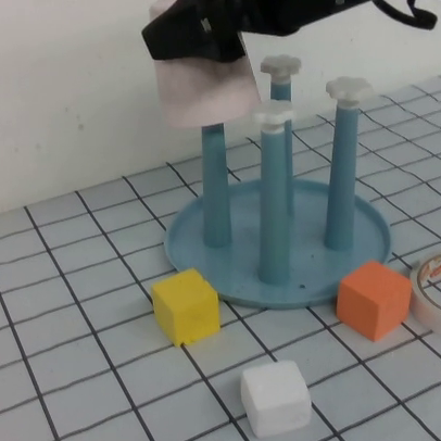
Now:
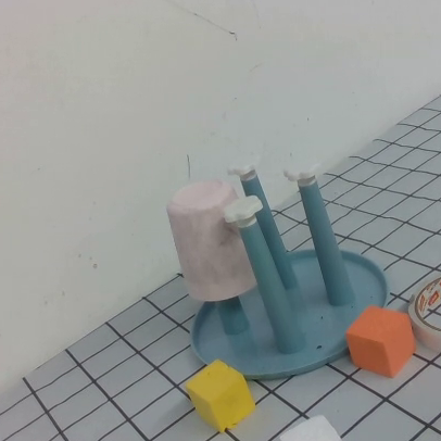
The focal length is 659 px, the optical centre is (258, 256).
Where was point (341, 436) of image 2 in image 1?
[307, 388]
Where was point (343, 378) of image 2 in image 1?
[321, 327]
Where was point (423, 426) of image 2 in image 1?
[395, 401]
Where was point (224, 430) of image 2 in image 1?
[179, 345]
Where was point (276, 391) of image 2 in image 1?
[246, 320]
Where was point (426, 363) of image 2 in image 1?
[413, 336]
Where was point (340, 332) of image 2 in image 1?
[329, 278]
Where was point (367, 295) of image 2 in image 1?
[367, 247]
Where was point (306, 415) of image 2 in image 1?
[273, 355]
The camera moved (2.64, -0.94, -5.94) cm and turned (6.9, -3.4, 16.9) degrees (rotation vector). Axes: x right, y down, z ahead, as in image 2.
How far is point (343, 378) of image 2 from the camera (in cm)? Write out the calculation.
Same point in image 1: (321, 327)
Lens distortion: small
Corrected for the turn = (321, 327) rotated by (-6.9, 3.4, -16.9) degrees = (392, 381)
Parallax in x = 392 - 343 = 49 px
Pixels from centre = 392 - 258 = 134 px
Depth = (focal length × move right - pixels from centre × move ahead) / parallax = (659 × 2.64 - 134 × (-5.94)) / 49 = (1739.76 - (-795.96)) / 49 = 2535.72 / 49 = 51.7 cm
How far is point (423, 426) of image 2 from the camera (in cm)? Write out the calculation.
Same point in image 1: (395, 401)
Lens distortion: small
Corrected for the turn = (395, 401) rotated by (-6.9, 3.4, -16.9) degrees = (491, 434)
Parallax in x = 491 - 423 = 68 px
Pixels from centre = 491 - 258 = 233 px
Depth = (focal length × move right - pixels from centre × move ahead) / parallax = (659 × 2.64 - 233 × (-5.94)) / 68 = (1739.76 - (-1384.02)) / 68 = 3123.78 / 68 = 45.9 cm
